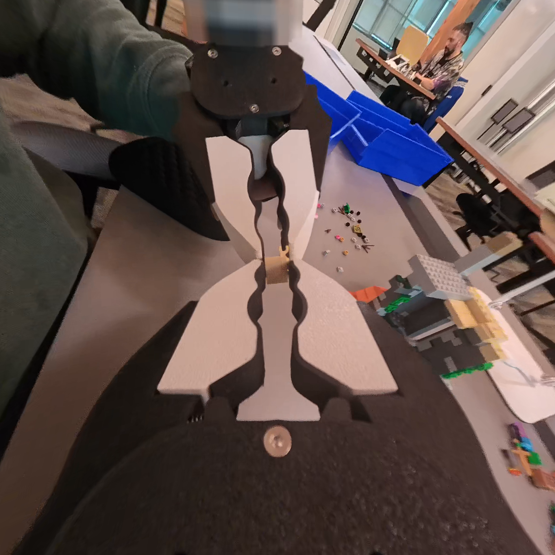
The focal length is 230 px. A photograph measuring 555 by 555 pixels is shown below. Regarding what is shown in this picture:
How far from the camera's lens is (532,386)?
0.376 metres

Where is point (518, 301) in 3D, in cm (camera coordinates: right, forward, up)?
(243.3, 234.9, -23.8)

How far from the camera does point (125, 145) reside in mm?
284

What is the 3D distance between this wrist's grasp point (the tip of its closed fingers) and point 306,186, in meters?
0.054

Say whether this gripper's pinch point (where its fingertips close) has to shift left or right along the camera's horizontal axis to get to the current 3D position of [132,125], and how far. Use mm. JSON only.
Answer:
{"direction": "left", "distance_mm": 154}

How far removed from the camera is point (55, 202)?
181mm

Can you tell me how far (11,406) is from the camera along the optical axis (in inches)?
5.73

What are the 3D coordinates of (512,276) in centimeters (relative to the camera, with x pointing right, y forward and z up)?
(268.9, 266.6, 1.5)

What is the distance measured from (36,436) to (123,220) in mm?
190

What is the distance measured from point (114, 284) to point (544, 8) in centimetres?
648.0

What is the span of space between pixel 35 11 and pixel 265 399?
0.386 m

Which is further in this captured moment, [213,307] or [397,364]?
[213,307]

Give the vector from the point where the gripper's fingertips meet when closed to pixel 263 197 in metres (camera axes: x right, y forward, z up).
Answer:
(-0.012, 0.061, 0.062)

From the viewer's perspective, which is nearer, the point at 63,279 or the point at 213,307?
the point at 213,307

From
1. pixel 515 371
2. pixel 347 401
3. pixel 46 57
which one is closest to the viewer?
pixel 347 401

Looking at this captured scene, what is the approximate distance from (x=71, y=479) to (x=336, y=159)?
0.667 metres

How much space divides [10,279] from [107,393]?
0.470ft

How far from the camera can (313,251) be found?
13.64 inches

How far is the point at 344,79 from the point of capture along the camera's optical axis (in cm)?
93.6

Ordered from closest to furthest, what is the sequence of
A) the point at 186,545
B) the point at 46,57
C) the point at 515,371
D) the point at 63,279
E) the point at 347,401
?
the point at 186,545 < the point at 347,401 < the point at 63,279 < the point at 46,57 < the point at 515,371

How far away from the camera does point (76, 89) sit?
0.240 meters

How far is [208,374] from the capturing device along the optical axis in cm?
6.7

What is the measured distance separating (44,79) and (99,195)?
21.0 cm

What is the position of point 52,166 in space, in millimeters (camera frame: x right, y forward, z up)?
(-219, 226, 108)

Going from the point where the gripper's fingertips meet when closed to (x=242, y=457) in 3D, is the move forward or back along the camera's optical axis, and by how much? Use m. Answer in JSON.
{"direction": "back", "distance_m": 0.097}

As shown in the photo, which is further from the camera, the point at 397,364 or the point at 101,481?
the point at 397,364

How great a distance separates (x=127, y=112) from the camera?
234 millimetres
